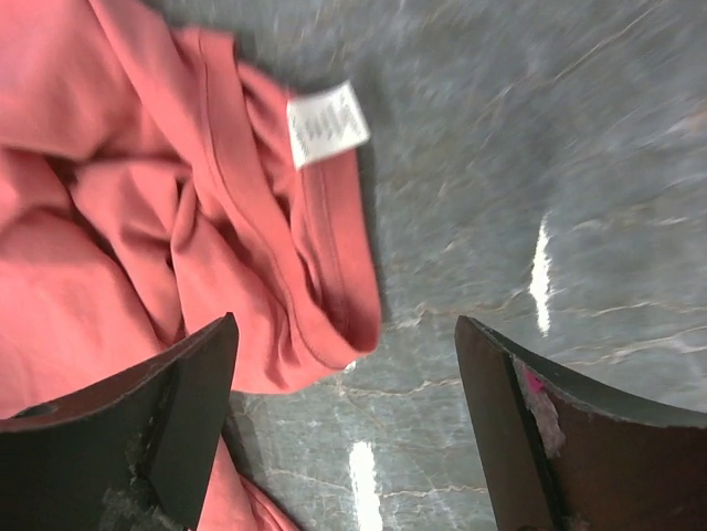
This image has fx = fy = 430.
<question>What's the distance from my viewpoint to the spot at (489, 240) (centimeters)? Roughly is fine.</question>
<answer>20cm.</answer>
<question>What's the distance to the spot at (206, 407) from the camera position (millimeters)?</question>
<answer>116mm.</answer>
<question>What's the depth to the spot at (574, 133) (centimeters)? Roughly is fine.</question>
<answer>18cm.</answer>
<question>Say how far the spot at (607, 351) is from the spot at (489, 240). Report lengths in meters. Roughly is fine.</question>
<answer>0.08m.</answer>
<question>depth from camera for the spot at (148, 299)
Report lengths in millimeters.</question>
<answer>227mm.</answer>
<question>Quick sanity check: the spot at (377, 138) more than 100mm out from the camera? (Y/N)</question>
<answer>Y.</answer>
